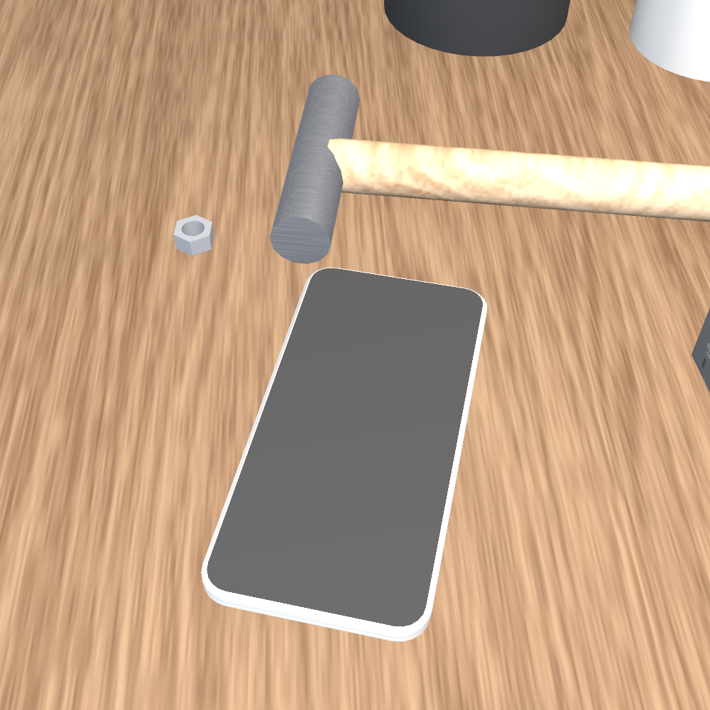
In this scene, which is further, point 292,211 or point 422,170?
point 422,170

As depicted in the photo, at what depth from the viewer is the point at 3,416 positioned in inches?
14.88

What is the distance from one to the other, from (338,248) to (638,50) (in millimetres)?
236

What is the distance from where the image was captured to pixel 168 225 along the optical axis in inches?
17.81

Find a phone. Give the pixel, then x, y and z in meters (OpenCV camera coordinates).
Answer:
[353,458], at (-0.001, 0.038, 0.356)

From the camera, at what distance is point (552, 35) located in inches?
22.02

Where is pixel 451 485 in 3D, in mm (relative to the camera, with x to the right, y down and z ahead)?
(35, 46, 349)

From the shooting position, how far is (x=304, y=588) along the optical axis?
32.1cm

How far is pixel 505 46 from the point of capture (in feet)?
1.791

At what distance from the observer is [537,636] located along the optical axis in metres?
0.319

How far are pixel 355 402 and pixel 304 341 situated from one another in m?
0.037

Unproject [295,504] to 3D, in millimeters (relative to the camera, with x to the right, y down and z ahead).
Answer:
(-21, 52, 342)

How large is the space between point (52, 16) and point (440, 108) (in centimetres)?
24.1

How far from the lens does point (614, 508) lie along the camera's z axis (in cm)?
35.2

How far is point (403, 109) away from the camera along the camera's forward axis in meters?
0.515

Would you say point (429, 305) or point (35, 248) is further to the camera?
point (35, 248)

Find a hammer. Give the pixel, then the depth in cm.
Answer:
(456, 177), 44.6 cm

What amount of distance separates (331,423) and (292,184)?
12.3 cm

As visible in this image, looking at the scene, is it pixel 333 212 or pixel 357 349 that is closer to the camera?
pixel 357 349
